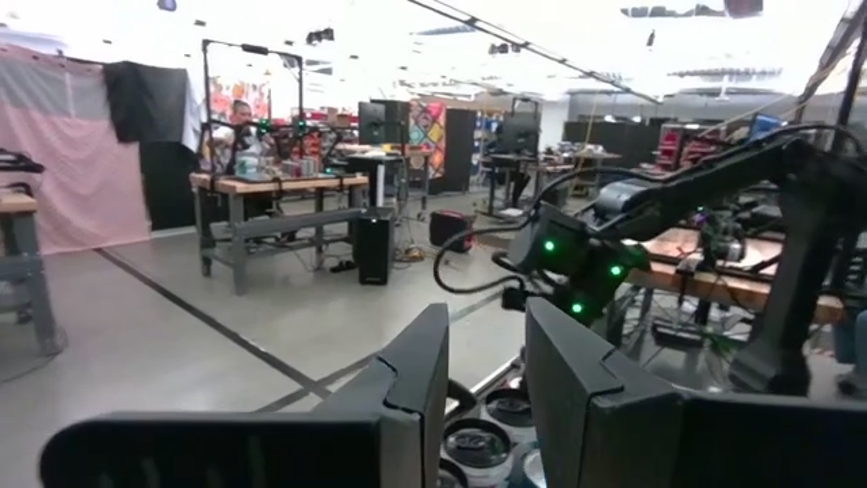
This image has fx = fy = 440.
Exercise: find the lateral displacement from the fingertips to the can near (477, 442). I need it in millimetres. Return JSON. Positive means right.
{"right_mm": 21}
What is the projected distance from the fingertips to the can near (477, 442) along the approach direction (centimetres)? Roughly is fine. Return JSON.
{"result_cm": 17}
